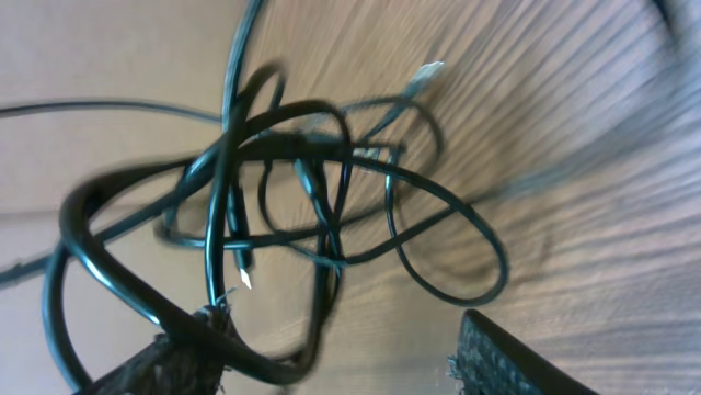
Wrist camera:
So how far away from us is the surface at x=564, y=370 in this picture, in centimeters? 18.8 centimeters
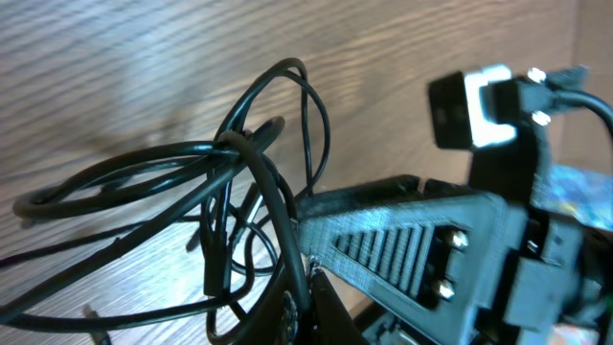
So how far away from us is the surface at x=168, y=51 in this picture, in centimeters? 23.7 centimeters
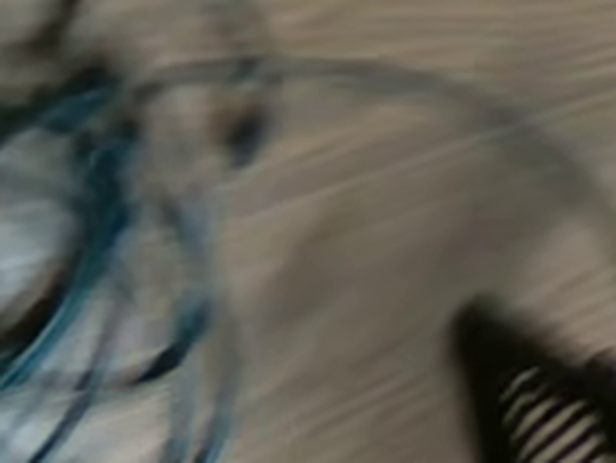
So how far away from us is the surface at x=422, y=266 in this picture, in centimeters? 38.3 centimeters
